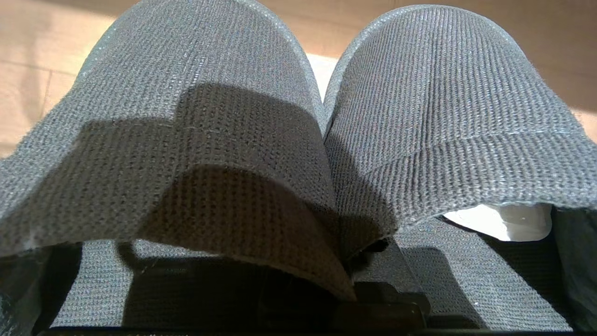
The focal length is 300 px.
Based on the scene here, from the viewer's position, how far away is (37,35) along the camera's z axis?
1.787ft

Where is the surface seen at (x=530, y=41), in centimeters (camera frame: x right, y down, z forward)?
(45.4, -24.9, 58.5)

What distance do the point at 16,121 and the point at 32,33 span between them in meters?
0.162

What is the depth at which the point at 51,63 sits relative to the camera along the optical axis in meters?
0.546

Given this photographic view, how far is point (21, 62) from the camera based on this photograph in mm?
543

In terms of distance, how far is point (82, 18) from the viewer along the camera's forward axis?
1.801ft

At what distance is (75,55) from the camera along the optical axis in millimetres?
548

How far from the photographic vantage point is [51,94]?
1.788 feet

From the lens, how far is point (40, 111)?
1.782ft

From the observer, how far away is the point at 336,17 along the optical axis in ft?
1.875

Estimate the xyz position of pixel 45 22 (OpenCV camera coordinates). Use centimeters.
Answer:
(-46.4, -26.6, 54.6)

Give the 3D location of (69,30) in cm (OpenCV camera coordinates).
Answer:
(-42.3, -25.4, 54.8)

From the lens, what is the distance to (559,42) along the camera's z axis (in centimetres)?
58.7
